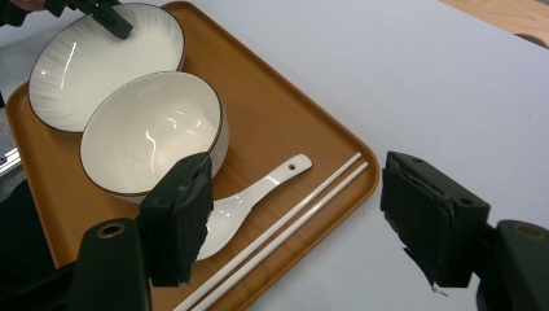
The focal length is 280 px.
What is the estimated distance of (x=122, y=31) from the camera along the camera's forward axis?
13.35 inches

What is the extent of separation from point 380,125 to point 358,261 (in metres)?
0.129

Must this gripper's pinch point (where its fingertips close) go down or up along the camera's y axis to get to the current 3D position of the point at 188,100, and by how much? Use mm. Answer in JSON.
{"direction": "up", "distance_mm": 54}

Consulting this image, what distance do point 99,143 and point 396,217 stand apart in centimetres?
22.7

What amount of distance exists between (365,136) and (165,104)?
0.612 ft

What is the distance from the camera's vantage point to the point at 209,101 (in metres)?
0.232

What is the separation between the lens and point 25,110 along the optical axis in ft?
1.115

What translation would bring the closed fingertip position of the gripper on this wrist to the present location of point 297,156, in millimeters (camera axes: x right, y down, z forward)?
(12, -5, 141)

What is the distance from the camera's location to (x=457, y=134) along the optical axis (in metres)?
0.255

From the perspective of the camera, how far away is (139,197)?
0.197m

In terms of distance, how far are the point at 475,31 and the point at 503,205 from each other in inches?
8.06

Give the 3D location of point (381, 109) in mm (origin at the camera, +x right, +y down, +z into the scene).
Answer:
(107, -45, 279)

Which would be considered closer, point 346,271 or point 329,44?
point 346,271

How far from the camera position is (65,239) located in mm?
251

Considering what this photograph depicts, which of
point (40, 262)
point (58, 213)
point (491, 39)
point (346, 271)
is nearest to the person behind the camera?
point (346, 271)

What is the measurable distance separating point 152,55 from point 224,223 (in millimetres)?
234

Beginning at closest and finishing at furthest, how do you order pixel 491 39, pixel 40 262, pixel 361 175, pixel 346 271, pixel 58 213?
1. pixel 346 271
2. pixel 361 175
3. pixel 58 213
4. pixel 491 39
5. pixel 40 262

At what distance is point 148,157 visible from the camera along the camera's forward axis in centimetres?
24.3

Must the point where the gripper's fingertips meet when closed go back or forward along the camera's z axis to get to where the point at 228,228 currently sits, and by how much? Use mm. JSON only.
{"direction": "forward", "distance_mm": 112}

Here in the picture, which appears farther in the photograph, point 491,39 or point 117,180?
point 491,39

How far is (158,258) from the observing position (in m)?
0.070

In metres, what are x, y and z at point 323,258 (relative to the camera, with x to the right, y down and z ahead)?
(0.038, 0.080, 0.217)

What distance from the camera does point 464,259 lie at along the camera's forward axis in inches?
2.70

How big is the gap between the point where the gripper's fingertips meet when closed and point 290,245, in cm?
12.9

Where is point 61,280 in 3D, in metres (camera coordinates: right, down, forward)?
(-0.046, 0.027, 0.060)

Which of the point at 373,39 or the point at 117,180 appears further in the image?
the point at 373,39
